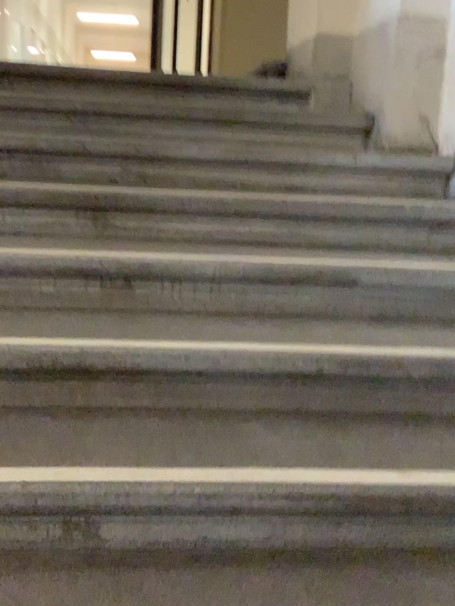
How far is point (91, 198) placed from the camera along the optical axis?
7.04 feet

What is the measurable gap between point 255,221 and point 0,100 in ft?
3.54

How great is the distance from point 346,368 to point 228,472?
0.43m

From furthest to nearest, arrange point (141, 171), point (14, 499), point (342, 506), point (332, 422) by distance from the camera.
point (141, 171)
point (332, 422)
point (342, 506)
point (14, 499)

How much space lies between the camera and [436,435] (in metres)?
1.53

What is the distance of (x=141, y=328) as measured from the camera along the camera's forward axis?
167 cm

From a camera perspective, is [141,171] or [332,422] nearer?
[332,422]

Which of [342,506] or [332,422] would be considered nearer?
[342,506]

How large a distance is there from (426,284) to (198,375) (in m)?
0.76

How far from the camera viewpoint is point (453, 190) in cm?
241

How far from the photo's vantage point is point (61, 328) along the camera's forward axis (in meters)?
1.64

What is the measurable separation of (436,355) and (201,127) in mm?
1362

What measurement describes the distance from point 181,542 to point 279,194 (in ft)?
4.25

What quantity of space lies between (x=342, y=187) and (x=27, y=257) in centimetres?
110

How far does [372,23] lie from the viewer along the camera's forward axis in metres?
2.85

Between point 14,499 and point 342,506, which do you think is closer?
point 14,499

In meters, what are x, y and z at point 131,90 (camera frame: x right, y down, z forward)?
(-0.36, -0.80, 2.66)

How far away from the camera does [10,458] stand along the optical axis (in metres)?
1.30

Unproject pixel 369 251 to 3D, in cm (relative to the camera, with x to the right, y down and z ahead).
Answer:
(41, -15, 210)

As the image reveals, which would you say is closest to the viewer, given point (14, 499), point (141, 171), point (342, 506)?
point (14, 499)

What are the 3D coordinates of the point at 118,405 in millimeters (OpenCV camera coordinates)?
(-235, 219, 1547)

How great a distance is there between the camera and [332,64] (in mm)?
3041

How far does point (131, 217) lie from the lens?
2085mm
